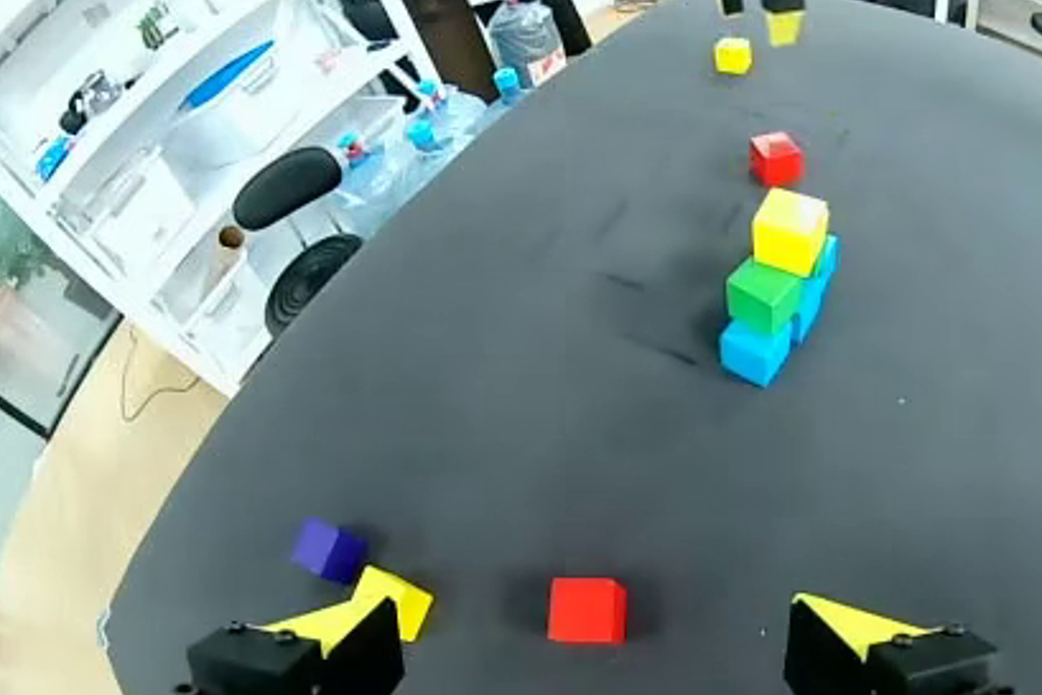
**To wedge a folded napkin into the gap between the red cube at (584, 604) and the yellow cube at (788, 222), which side of the red cube at (584, 604) should it go against, from the camera's view: right or left?**
right

**If the red cube at (584, 604) and the purple cube at (324, 548) were accidentally swapped, on which side of the purple cube at (324, 548) would the red cube at (584, 604) then be, left or right?**
left

**Measuring sideways from the purple cube at (324, 548), which edge of the frame, left or right, could a ruler reach only in the longest distance?**
right

**Does the yellow cube at (788, 222) come after or before the image centre in a left-to-right scan?**
after

